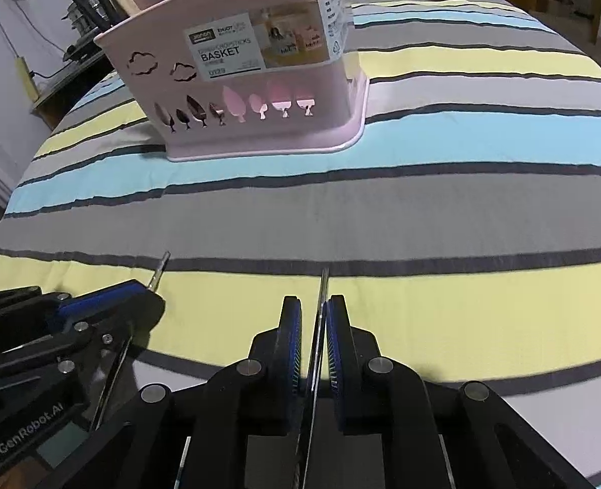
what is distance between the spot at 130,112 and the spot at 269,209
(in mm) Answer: 246 mm
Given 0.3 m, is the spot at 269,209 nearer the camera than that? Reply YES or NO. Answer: YES
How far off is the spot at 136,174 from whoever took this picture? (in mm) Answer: 212 mm
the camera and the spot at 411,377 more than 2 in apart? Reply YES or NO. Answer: YES
